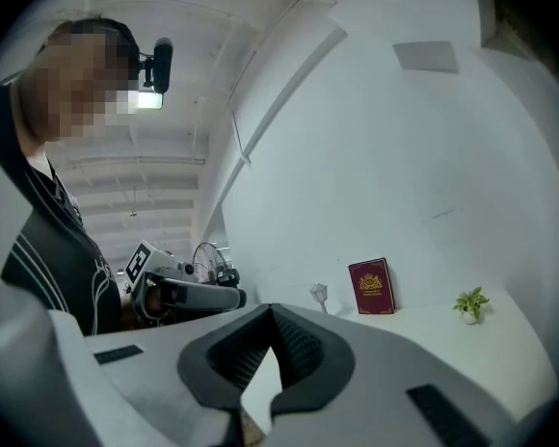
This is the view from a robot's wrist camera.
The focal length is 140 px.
The z-distance from the camera to the spot at <207, 181> is 2.54 m.
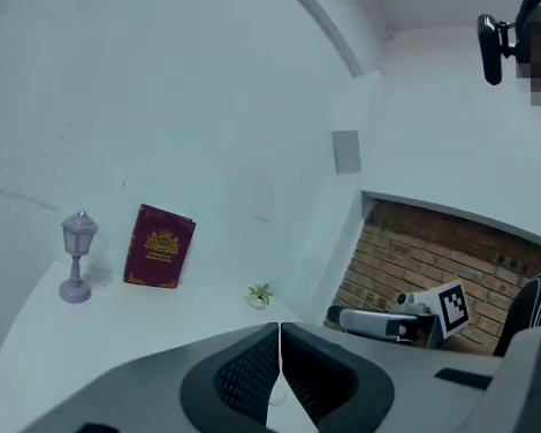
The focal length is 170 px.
The z-distance from the camera to the spot at <269, 214> is 0.71 m.
